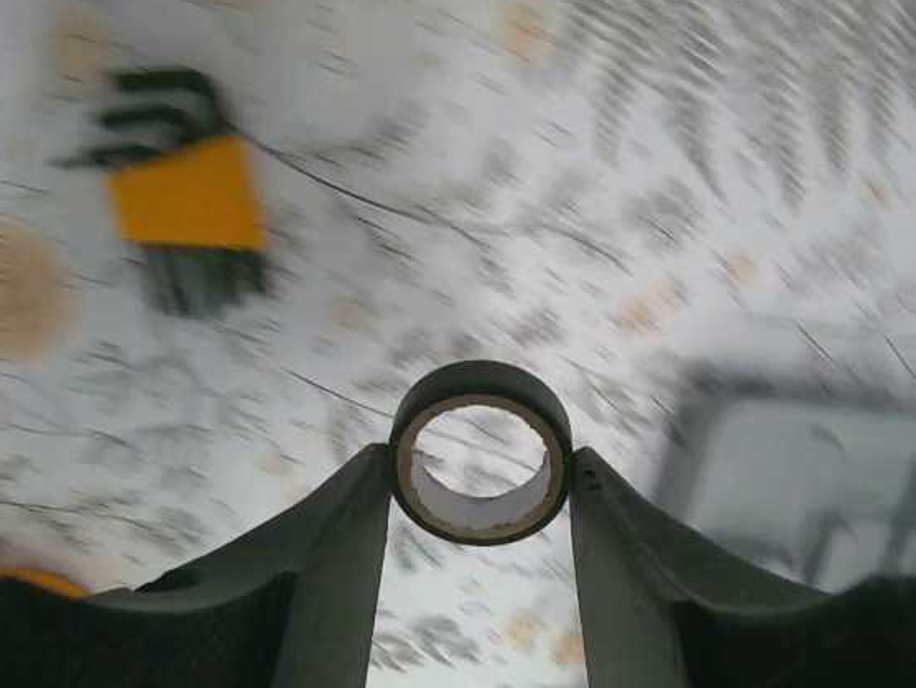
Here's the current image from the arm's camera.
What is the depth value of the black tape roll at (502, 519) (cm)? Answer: About 14.9cm.
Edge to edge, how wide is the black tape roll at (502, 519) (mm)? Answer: About 39mm.
